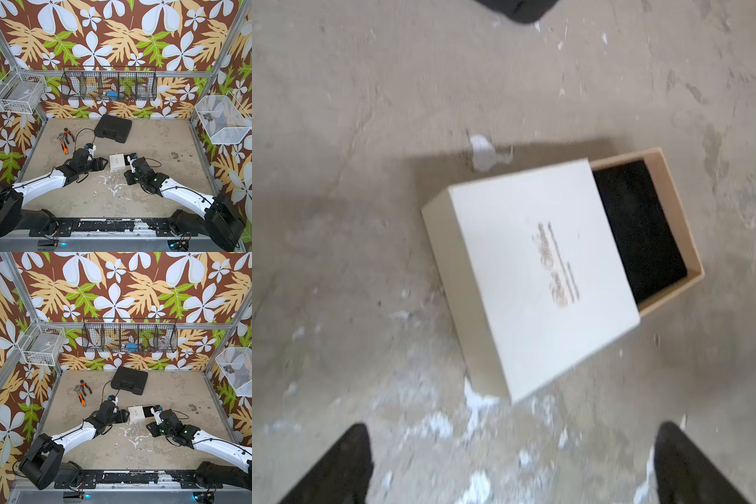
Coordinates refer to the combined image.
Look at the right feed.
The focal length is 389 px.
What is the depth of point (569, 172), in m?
0.211
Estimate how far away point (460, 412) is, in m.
0.187
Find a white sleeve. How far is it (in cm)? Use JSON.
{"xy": [539, 278], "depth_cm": 18.5}
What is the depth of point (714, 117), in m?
0.392
